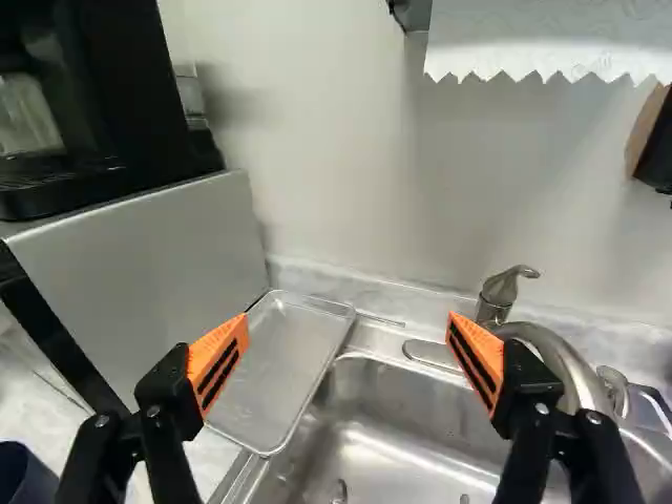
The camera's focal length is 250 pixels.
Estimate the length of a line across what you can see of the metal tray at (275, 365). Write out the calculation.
True size ~ 31.9 cm
Edges: (237, 442), (310, 297)
Size in the image = sqrt((310 - 237)**2 + (442 - 297)**2) = 162 px
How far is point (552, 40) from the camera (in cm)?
18.2
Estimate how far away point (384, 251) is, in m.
0.545
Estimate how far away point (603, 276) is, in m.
0.420
